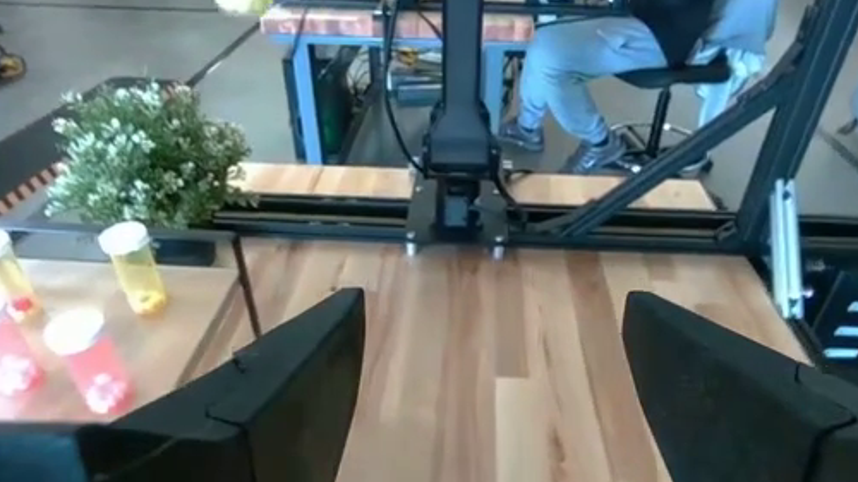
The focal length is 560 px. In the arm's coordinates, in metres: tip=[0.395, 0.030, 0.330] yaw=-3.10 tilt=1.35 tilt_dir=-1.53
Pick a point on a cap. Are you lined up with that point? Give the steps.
Cap: pixel (71, 333)
Spot straight below the gripper: below the image
Error right in the image ≈ -0.211 m
Error up in the image ≈ 0.130 m
Image right, in the arm's axes = (cos(yaw), sin(yaw)) = (cos(-3.10), sin(-3.10)) = (-0.999, -0.042)
Image up, in the arm's axes = (-sin(yaw), cos(yaw)) = (0.042, -0.999)
Move = error right × image right + error up × image up = -0.211 × (-0.999, -0.042) + 0.130 × (0.042, -0.999) = (0.216, -0.121) m
Target = tip + move = (0.395, 0.030) + (0.216, -0.121) = (0.611, -0.091) m
Length of the move = √(0.216² + (-0.121)²) = 0.248 m
Lined up (within 0.02 m)? 0.248 ≥ 0.02, so no
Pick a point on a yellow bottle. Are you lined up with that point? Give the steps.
Yellow bottle: pixel (126, 239)
Spot straight below the gripper: below the image
Error right in the image ≈ -0.222 m
Error up in the image ≈ 0.213 m
Image right, in the arm's axes = (cos(yaw), sin(yaw)) = (cos(-3.10), sin(-3.10)) = (-0.999, -0.042)
Image up, in the arm's axes = (-sin(yaw), cos(yaw)) = (0.042, -0.999)
Move = error right × image right + error up × image up = -0.222 × (-0.999, -0.042) + 0.213 × (0.042, -0.999) = (0.231, -0.203) m
Target = tip + move = (0.395, 0.030) + (0.231, -0.203) = (0.626, -0.173) m
Length of the move = √(0.231² + (-0.203)²) = 0.308 m
Lined up (within 0.02 m)? 0.308 ≥ 0.02, so no
